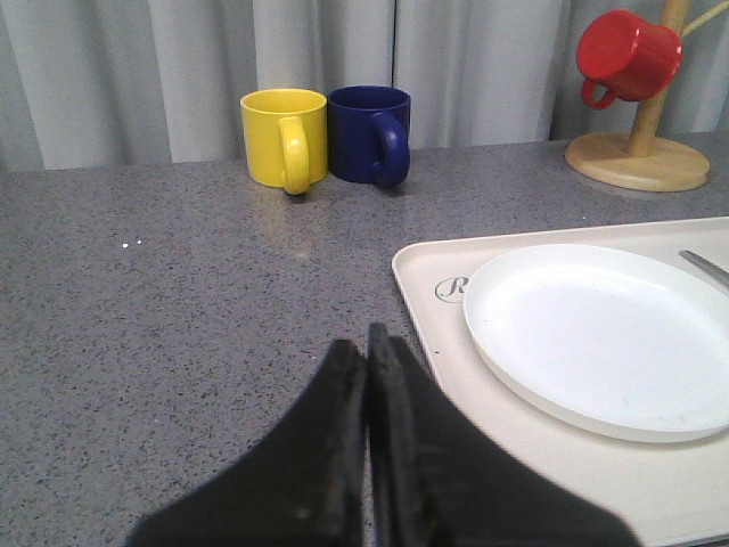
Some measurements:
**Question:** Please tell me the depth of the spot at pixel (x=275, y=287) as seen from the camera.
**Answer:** Approximately 43.0 cm.

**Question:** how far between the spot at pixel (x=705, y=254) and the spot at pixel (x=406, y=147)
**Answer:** About 27.3 cm.

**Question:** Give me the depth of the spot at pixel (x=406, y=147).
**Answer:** That's 53.8 cm.

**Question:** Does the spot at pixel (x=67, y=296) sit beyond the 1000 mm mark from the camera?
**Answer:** No

